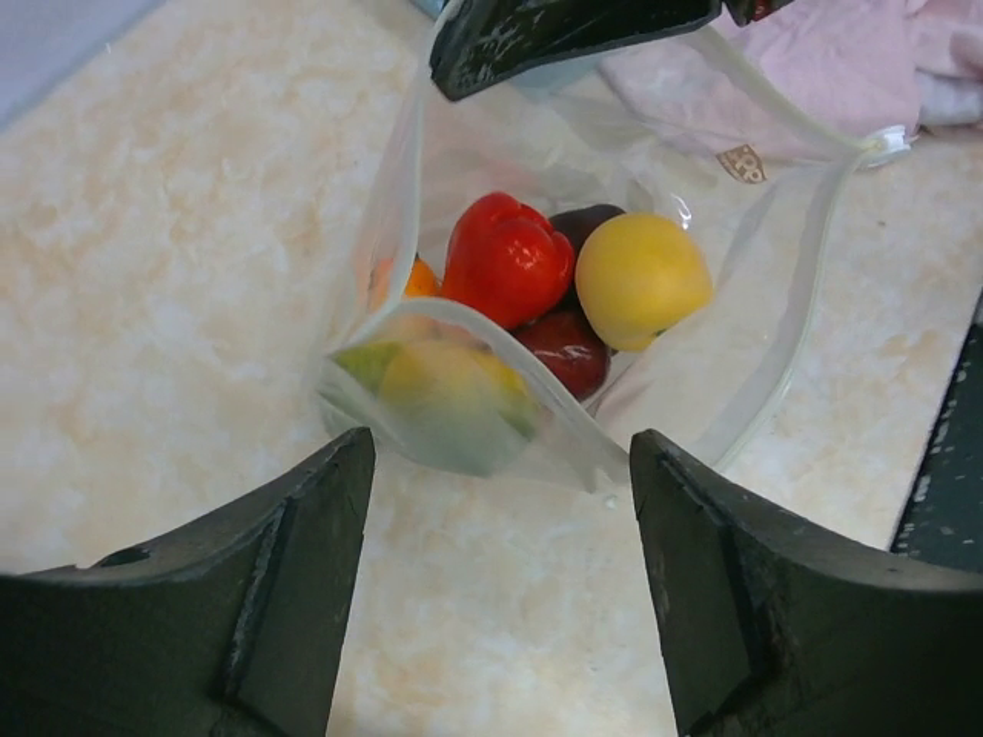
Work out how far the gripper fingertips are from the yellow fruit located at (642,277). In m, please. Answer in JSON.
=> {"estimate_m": 0.135}
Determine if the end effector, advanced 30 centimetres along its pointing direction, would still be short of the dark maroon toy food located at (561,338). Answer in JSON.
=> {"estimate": false}
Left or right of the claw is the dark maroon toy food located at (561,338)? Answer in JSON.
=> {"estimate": "right"}
